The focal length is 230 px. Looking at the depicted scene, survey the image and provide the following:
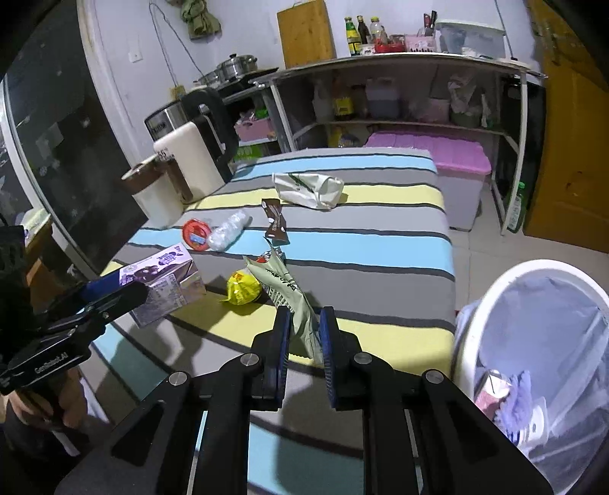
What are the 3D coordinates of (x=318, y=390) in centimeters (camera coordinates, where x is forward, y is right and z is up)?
(14.6, 1.1, -9.6)

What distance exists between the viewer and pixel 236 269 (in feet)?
0.862

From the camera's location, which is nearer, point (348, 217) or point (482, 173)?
point (348, 217)

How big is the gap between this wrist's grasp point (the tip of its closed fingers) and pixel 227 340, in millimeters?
104

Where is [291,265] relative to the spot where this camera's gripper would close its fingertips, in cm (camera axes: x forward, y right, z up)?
(11.4, -1.3, 2.6)

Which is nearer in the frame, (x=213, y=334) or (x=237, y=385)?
(x=237, y=385)

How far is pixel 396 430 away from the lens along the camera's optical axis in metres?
0.044

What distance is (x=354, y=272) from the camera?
0.704 ft

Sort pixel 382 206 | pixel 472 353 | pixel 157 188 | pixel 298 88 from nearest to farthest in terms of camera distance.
pixel 472 353 < pixel 382 206 < pixel 157 188 < pixel 298 88

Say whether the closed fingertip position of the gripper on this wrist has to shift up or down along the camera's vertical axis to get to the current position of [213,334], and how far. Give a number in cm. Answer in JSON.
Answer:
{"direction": "down", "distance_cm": 3.9}

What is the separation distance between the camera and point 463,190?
2.304ft

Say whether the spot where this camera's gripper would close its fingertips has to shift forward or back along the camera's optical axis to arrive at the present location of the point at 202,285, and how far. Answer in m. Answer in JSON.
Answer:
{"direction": "forward", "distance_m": 0.049}

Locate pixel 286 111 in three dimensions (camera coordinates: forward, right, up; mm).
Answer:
(939, -74, 668)

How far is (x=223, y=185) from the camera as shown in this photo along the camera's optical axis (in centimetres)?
47.0

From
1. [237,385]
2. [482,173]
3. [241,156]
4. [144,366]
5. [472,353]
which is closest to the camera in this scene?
[237,385]

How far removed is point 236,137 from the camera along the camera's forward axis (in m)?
0.400

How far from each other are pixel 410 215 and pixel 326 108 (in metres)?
1.084

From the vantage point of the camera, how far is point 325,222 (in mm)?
279

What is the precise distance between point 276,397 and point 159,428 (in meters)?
0.038

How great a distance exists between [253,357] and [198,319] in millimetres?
174

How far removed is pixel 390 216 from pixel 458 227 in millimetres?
815

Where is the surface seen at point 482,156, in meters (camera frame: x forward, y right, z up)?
(0.654, 0.704, 0.387)

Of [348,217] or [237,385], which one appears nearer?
[237,385]

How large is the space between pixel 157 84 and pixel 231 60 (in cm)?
50.5

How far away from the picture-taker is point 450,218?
0.827 meters

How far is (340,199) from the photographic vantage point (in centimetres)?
30.6

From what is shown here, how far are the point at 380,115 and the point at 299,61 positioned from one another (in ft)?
1.835
